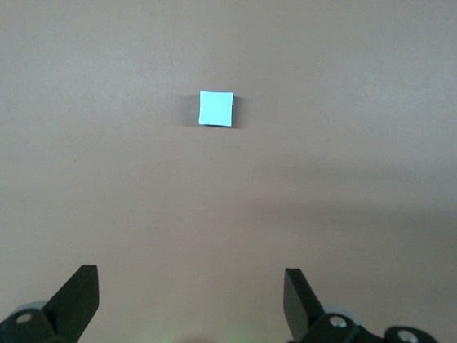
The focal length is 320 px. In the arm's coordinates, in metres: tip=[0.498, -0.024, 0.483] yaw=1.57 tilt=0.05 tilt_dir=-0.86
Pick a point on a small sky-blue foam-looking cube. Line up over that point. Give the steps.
Small sky-blue foam-looking cube: pixel (215, 104)
Going straight down, the gripper lands at: (216, 168)
Gap right in the picture ~ 0.002 m
Gap up in the picture ~ 0.124 m
Picture right, in the arm's axes = (cos(yaw), sin(yaw)) = (cos(1.57), sin(1.57)) = (0.001, 1.000)
Picture up, in the arm's axes = (-sin(yaw), cos(yaw)) = (-1.000, 0.001)
Move = gap right * picture right + gap up * picture up = 0.002 * (0.001, 1.000) + 0.124 * (-1.000, 0.001) = (-0.124, 0.002) m
New position = tip + move = (0.498, -0.024) + (-0.124, 0.002) = (0.374, -0.022) m
Length of the move = sqrt((-0.124)**2 + 0.002**2) = 0.124 m
Already lined up (within 0.02 m)? 0.124 >= 0.02, so no
